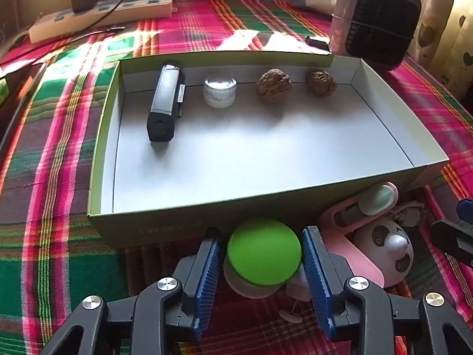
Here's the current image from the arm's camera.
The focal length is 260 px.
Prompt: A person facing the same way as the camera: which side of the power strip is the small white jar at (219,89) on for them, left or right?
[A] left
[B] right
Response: B

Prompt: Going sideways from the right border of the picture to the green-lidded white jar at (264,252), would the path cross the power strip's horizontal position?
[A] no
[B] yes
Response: A

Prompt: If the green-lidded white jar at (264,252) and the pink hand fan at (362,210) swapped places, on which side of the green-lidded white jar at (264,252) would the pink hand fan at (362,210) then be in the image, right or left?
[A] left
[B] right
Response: A

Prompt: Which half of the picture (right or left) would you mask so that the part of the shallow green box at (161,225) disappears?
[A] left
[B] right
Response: A

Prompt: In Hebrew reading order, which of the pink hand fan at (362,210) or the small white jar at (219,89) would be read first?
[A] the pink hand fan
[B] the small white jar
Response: A

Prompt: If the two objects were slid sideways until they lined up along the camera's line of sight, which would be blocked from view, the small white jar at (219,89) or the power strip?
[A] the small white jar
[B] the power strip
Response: B

